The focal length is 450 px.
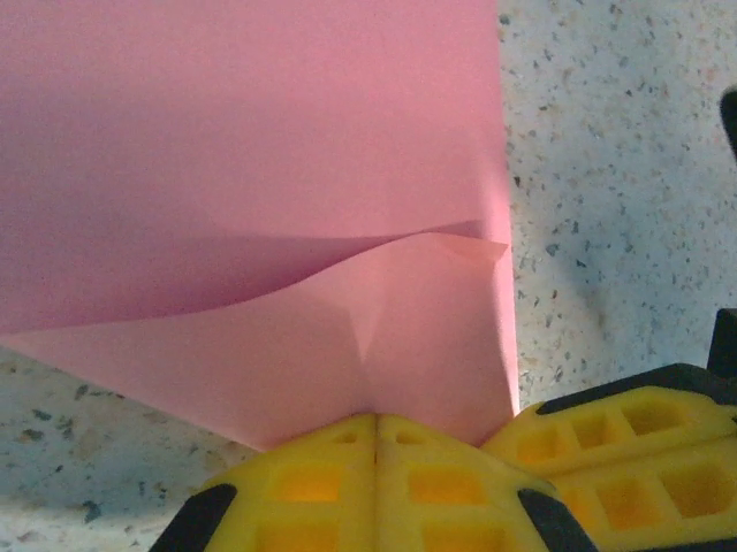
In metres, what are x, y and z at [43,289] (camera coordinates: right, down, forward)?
(-0.048, 0.002, 0.065)

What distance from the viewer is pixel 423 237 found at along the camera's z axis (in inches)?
3.66

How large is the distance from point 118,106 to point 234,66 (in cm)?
1.9

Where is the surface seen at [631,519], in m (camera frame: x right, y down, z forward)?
(0.046, 0.043, 0.078)

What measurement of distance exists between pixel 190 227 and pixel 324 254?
2.4cm

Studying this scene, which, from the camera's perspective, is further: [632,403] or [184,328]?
[632,403]

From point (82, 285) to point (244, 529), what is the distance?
4.3 cm

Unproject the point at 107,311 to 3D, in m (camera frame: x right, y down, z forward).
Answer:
(-0.041, 0.006, 0.069)

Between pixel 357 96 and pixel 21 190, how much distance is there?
0.184 ft

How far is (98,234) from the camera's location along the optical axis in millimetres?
68

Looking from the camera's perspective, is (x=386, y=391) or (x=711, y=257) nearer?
(x=386, y=391)

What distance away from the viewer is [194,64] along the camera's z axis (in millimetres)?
71

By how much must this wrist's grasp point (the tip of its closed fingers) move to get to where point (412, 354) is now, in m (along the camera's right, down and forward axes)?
(0.008, -0.017, 0.002)

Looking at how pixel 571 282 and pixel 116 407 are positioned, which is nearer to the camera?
pixel 116 407

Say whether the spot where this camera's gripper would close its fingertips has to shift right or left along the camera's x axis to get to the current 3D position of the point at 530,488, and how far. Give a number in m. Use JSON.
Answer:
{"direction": "right", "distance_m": 0.022}

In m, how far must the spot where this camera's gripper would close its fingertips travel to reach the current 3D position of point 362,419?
0.010

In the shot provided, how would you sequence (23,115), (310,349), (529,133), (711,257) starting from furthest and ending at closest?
(711,257) → (529,133) → (310,349) → (23,115)

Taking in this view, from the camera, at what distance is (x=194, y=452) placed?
7.8 cm

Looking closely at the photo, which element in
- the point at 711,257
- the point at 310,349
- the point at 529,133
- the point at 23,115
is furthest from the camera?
the point at 711,257

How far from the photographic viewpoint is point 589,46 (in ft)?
0.365

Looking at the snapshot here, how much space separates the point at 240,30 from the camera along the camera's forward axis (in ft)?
0.241

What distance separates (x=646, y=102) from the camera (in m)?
0.124

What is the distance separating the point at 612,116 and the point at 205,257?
109 millimetres

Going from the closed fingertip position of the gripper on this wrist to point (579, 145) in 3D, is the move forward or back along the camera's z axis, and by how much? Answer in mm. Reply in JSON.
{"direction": "forward", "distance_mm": 21}

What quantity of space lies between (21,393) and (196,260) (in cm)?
3.1

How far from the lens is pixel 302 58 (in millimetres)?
79

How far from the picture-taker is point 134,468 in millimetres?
74
